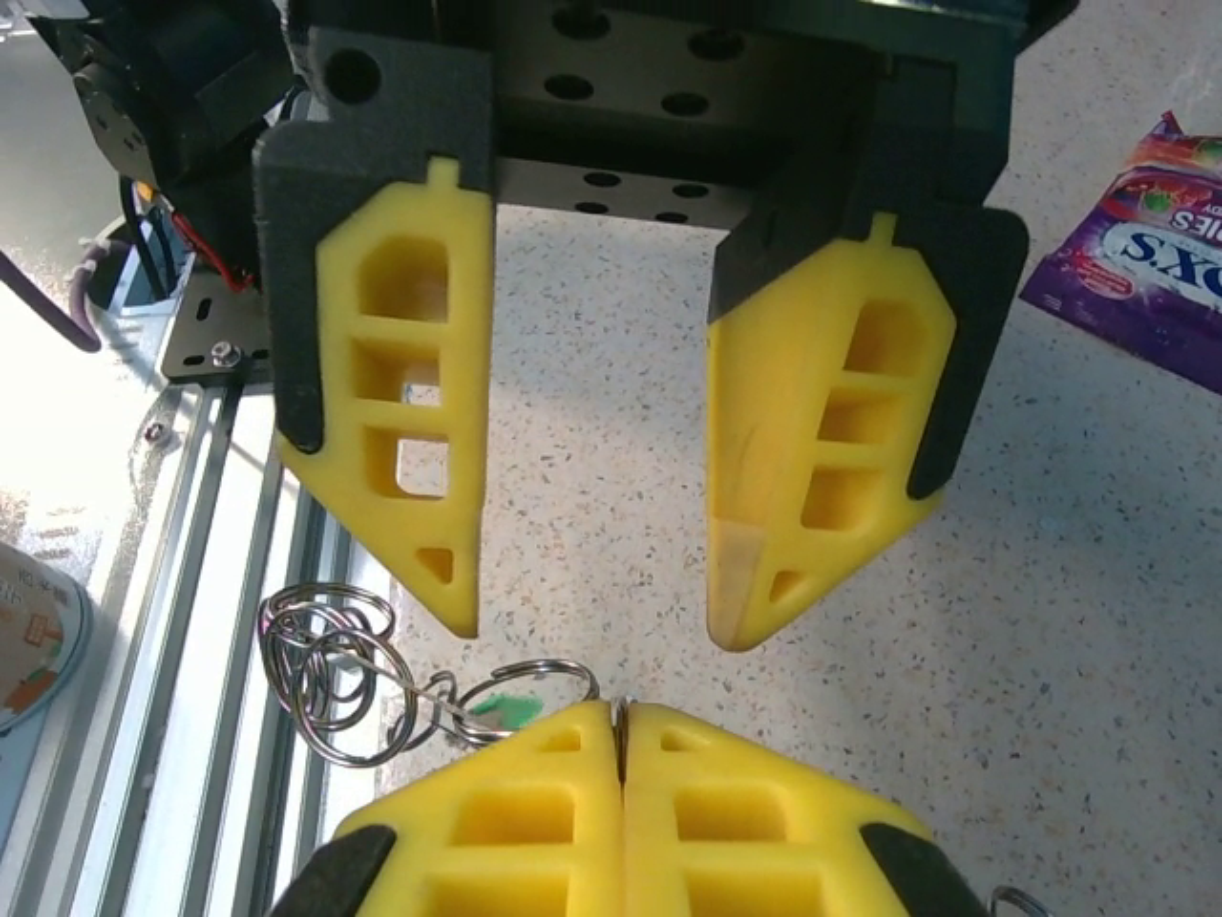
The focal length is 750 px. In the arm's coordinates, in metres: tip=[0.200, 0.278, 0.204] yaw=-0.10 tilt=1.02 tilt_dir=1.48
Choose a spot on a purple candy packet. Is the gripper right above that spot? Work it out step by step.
Purple candy packet: at (1135, 277)
Where the gripper would land: (636, 863)
Error right in the picture ≈ 0.244 m
Error up in the picture ≈ 0.243 m
Picture right, in the arm's axes = (cos(yaw), sin(yaw)) = (cos(-0.10), sin(-0.10)) = (0.995, -0.100)
Picture up, in the arm's axes = (-sin(yaw), cos(yaw)) = (0.100, 0.995)
Move = error right × picture right + error up × picture up = 0.244 × (0.995, -0.100) + 0.243 × (0.100, 0.995) = (0.267, 0.217) m
Goal = tip + move = (0.200, 0.278) + (0.267, 0.217) = (0.467, 0.495) m
Distance to move = √(0.267² + 0.217²) = 0.344 m
Lined up (within 0.02 m)? 0.344 ≥ 0.02, so no
